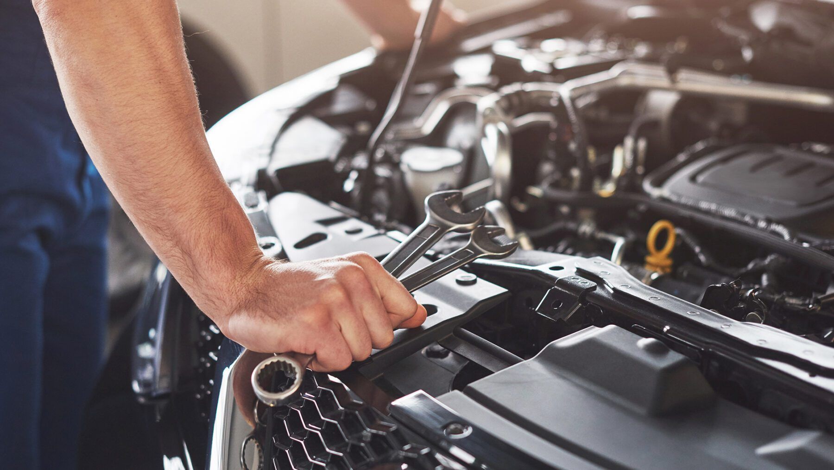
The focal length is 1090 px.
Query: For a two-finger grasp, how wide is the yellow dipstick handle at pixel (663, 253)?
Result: 24mm.
